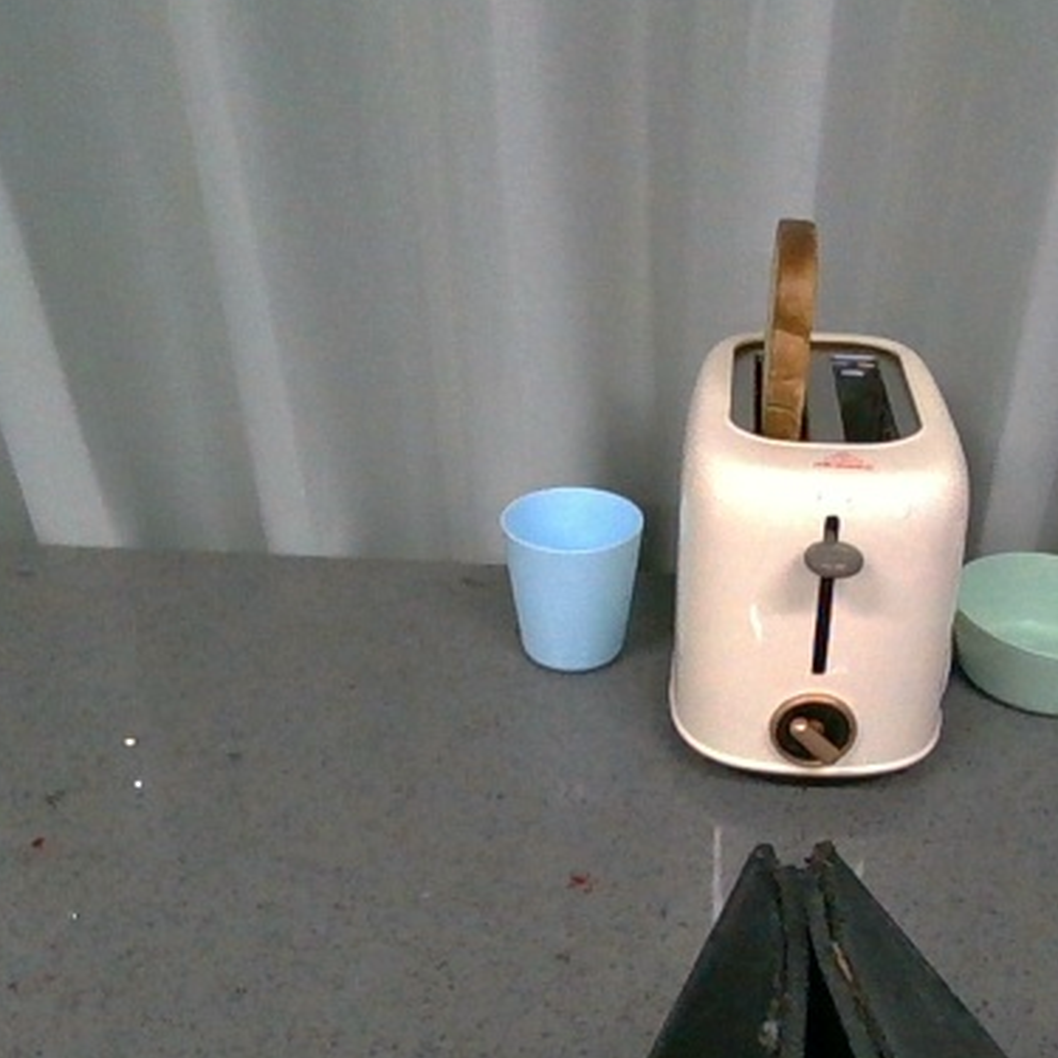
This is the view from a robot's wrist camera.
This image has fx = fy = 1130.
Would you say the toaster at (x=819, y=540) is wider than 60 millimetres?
yep
